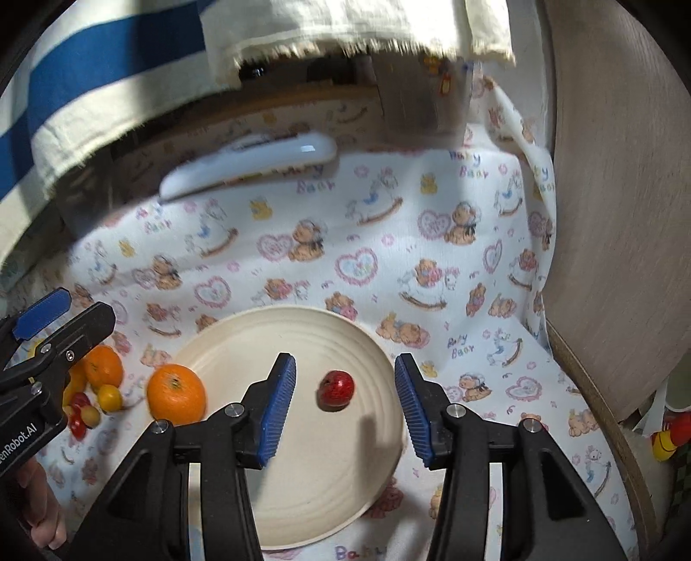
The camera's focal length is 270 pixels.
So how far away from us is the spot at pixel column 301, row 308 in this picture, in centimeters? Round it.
roughly 23 cm
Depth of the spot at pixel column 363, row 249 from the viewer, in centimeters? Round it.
roughly 22 cm
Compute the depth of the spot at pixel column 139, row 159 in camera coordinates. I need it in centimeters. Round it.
roughly 23 cm
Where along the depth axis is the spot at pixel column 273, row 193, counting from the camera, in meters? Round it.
roughly 0.18 m
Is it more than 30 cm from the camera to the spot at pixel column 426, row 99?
no
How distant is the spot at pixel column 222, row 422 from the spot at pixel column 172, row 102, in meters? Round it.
roughly 0.24 m
